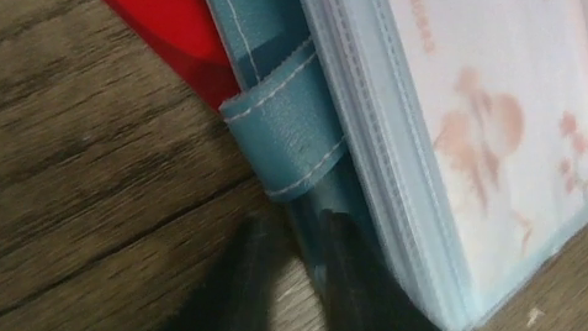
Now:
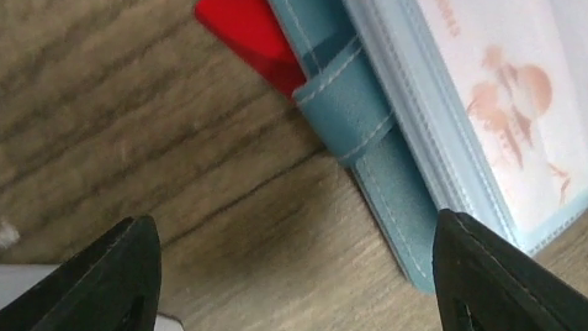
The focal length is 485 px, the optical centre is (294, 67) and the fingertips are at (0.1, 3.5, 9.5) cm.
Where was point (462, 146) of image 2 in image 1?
[425, 188]
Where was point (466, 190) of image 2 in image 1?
[425, 243]
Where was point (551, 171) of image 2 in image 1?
[515, 219]
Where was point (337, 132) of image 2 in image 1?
[275, 160]
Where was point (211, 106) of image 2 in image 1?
[109, 114]
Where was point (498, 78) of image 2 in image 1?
[470, 107]
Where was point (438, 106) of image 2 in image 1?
[402, 137]
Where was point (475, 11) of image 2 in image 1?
[452, 24]
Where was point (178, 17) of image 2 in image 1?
out of view
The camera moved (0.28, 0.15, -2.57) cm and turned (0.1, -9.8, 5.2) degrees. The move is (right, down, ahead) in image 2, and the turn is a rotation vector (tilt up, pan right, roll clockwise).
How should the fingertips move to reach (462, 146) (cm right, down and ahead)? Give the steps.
Same point in image 1: (425, 188)
Lens distortion: small
Corrected for the turn = (425, 188) rotated by (-0.1, 9.8, -5.2) degrees = (531, 180)
Disparity in x = 531 - 462 = 69 px
Pixels from centre = 531 - 294 = 237 px
Depth = (focal length * move right - pixels from centre * move ahead) / disparity = (485 * 0.28 - 237 * (-2.57)) / 69 = (135.8 - (-609.09)) / 69 = 744.89 / 69 = 10.8 cm
Right of the camera = (x - centre x) * depth / focal length = (462 - 294) * 10.8 / 485 = 3.7 cm
Down from the camera = (y - centre y) * depth / focal length = (146 - 67) * 10.8 / 485 = 1.8 cm
From the fingertips = (right, down, depth) - fingertips = (3.7, 1.8, 10.8) - (0.1, 3.5, 9.5) = (3.6, -1.7, 1.3) cm
Between the fingers? no
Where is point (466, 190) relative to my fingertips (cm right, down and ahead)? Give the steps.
Same point in image 1: (425, 243)
Lens distortion: small
Corrected for the turn = (425, 243) rotated by (-0.1, 9.8, -5.2) degrees = (536, 238)
Disparity in x = 536 - 466 = 70 px
Pixels from centre = 536 - 294 = 242 px
Depth = (focal length * move right - pixels from centre * move ahead) / disparity = (485 * 0.28 - 242 * (-2.57)) / 70 = (135.8 - (-621.94)) / 70 = 757.74 / 70 = 10.8 cm
Right of the camera = (x - centre x) * depth / focal length = (466 - 294) * 10.8 / 485 = 3.8 cm
Down from the camera = (y - centre y) * depth / focal length = (190 - 67) * 10.8 / 485 = 2.7 cm
From the fingertips = (right, down, depth) - fingertips = (3.8, 2.7, 10.8) - (0.1, 3.5, 9.5) = (3.7, -0.8, 1.3) cm
Between the fingers? maybe
